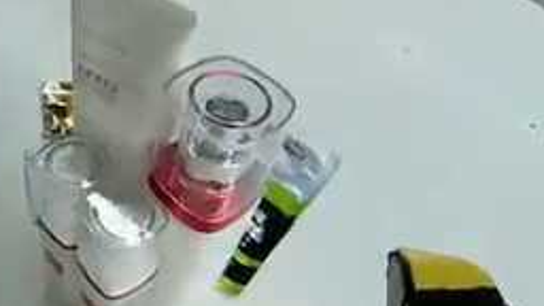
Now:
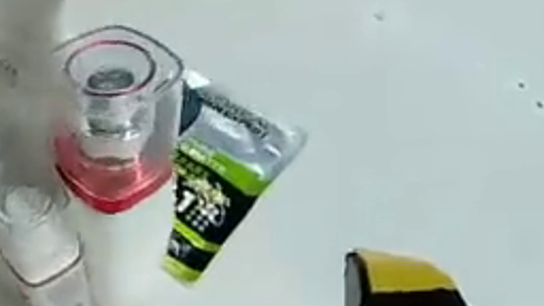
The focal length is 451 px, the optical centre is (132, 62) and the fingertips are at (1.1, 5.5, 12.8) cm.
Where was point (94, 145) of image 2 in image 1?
[199, 168]
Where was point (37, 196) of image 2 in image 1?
[132, 213]
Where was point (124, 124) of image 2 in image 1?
[228, 151]
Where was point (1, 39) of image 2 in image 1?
[97, 52]
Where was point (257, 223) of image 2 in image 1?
[296, 242]
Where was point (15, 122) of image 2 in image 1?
[109, 138]
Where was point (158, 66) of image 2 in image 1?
[274, 103]
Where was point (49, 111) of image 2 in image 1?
[149, 131]
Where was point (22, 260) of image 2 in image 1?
[103, 273]
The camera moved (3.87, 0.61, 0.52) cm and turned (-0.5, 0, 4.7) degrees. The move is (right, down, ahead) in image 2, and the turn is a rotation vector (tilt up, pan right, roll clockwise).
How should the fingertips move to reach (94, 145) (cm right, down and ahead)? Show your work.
Same point in image 1: (199, 168)
Lens distortion: small
Without the rotation = (199, 168) rotated by (0.5, 0, -4.7) degrees = (207, 158)
Parallax in x = 207 - 94 = 113 px
Pixels from centre = 207 - 132 = 75 px
Depth = (focal length * move right - pixels from centre * move ahead) / parallax = (451 * 3.87 - 75 * 0.52) / 113 = (1745.37 - 39) / 113 = 1706.37 / 113 = 15.1 cm
Right of the camera = (x - centre x) * depth / focal length = (94 - 132) * 15.1 / 451 = -1.3 cm
Down from the camera = (y - centre y) * depth / focal length = (145 - 62) * 15.1 / 451 = 2.8 cm
From the fingertips = (right, down, depth) - fingertips = (-1.3, 2.8, 15.1) - (1.1, 5.5, 12.8) = (-2.4, -2.7, 2.3) cm
Between the fingers? no
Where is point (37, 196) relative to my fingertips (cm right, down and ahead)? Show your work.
Same point in image 1: (132, 213)
Lens distortion: small
Without the rotation = (132, 213) rotated by (0.5, 0, -4.7) degrees = (144, 208)
Parallax in x = 144 - 37 = 107 px
Pixels from centre = 144 - 132 = 12 px
Depth = (focal length * move right - pixels from centre * move ahead) / parallax = (451 * 3.87 - 12 * 0.52) / 107 = (1745.37 - 6.24) / 107 = 1739.13 / 107 = 16.3 cm
Right of the camera ~ -3.6 cm
Down from the camera ~ 5.1 cm
From the fingertips = (right, down, depth) - fingertips = (-3.6, 5.1, 16.3) - (1.1, 5.5, 12.8) = (-4.7, -0.4, 3.5) cm
Between the fingers? no
